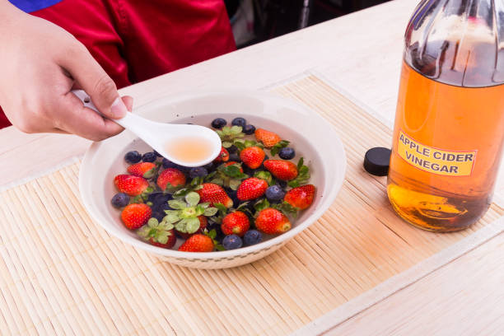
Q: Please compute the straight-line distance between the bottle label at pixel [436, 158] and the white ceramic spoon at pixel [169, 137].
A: About 23.6 centimeters, straight-line.
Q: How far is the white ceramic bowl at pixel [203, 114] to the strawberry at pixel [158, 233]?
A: 15.4 centimeters or so.
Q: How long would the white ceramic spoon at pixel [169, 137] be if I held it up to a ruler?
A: Approximately 14.3 centimeters.
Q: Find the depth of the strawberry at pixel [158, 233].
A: Approximately 59.1 centimeters.
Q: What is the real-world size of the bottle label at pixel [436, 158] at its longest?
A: Probably 6.2 centimeters.
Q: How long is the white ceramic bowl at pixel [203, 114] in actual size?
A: It comes to about 23.6 centimeters.
